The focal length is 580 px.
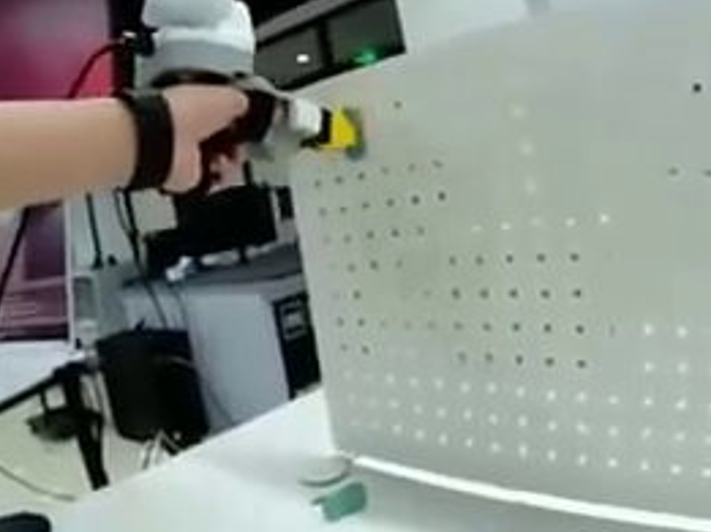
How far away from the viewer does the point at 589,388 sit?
1.279 ft

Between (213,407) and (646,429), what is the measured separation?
100.07 inches

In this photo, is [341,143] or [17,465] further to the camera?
[17,465]

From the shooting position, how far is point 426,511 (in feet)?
1.486

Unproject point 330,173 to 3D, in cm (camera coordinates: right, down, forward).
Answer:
(-2.1, -8.3, 51.1)

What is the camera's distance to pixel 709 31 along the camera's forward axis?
0.941 ft

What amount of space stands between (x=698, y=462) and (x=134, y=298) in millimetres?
3037

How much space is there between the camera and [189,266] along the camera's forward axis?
2.973m

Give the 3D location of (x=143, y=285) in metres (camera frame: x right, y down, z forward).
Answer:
(-1.131, 0.097, 2.931)

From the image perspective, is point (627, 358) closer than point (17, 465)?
Yes

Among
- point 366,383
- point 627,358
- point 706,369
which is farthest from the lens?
point 366,383

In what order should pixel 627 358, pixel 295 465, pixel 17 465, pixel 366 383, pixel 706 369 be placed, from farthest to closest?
pixel 17 465 → pixel 295 465 → pixel 366 383 → pixel 627 358 → pixel 706 369

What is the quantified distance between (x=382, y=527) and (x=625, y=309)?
0.839ft

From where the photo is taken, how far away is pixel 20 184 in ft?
0.848

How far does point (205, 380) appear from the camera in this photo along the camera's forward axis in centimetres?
267.7

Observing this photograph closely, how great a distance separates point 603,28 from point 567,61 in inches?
1.37

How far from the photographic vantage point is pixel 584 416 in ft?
1.297

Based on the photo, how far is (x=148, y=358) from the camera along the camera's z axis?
2563mm

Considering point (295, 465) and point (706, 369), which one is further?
point (295, 465)

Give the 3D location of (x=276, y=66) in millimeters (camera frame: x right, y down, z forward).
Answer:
(-619, -1622, 4458)

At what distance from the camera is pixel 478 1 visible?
2561mm

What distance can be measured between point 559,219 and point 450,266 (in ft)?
0.328

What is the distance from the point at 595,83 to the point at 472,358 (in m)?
0.232
